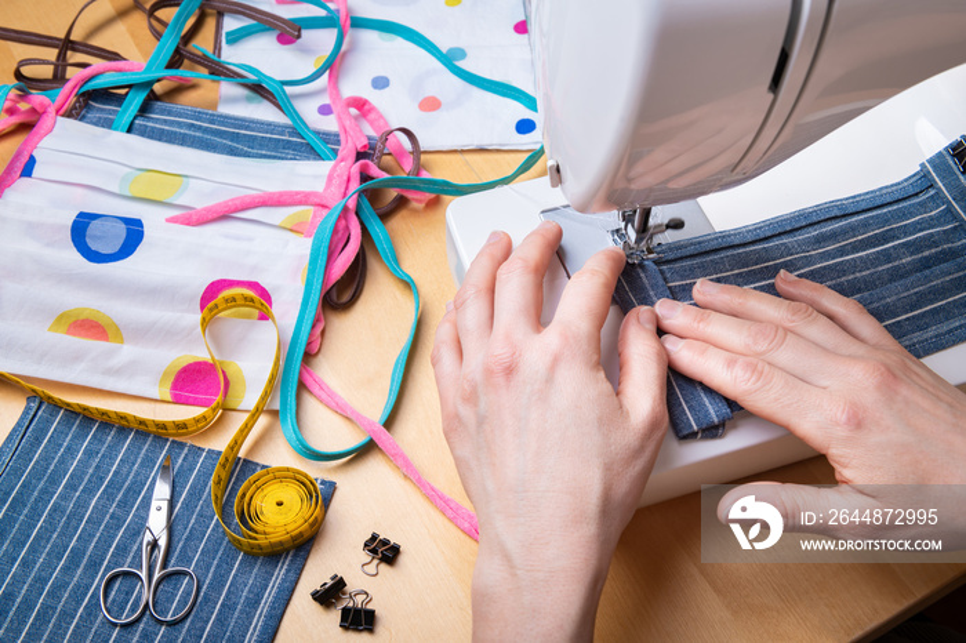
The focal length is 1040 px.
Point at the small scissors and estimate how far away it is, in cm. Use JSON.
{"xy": [153, 549], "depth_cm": 58.1}
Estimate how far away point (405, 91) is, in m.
0.784
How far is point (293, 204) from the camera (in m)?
0.698
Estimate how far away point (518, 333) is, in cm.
54.3
